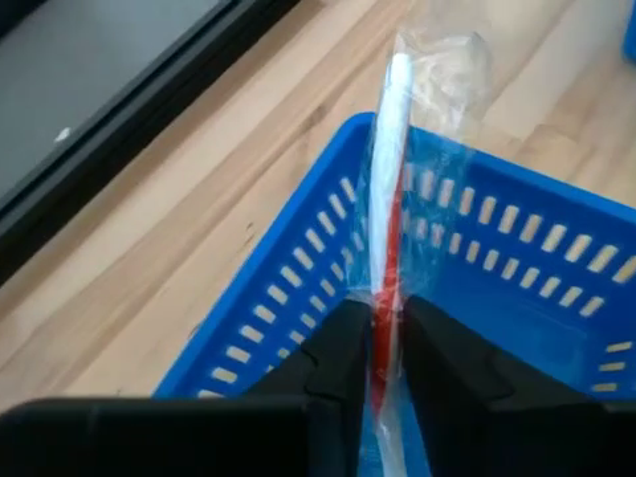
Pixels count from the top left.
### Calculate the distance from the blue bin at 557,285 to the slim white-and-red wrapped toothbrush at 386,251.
6.9 cm

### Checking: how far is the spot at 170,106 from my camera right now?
22.5 cm

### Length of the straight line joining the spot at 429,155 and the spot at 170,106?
15.4 cm

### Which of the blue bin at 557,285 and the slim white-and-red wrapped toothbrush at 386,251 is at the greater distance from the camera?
the blue bin

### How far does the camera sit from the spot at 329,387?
6.2 cm

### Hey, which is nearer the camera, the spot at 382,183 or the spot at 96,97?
the spot at 382,183

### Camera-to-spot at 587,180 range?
16.7 cm

